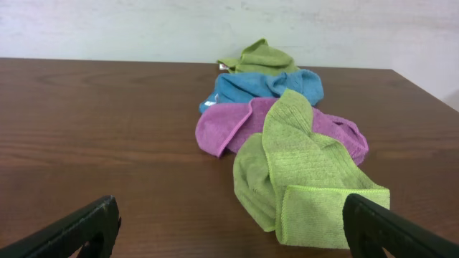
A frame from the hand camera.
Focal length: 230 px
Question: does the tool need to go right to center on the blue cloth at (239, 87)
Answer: Yes

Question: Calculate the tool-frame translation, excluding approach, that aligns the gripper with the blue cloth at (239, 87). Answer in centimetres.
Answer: Right by 2.1 centimetres, down by 4.2 centimetres

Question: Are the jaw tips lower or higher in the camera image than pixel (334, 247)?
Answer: Higher

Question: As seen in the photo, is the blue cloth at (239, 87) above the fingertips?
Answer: Yes

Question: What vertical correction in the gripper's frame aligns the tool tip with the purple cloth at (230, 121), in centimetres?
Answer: Down by 5.4 centimetres

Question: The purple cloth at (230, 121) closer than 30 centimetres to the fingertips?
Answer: Yes

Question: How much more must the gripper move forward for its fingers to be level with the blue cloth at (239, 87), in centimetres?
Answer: 36.1 centimetres

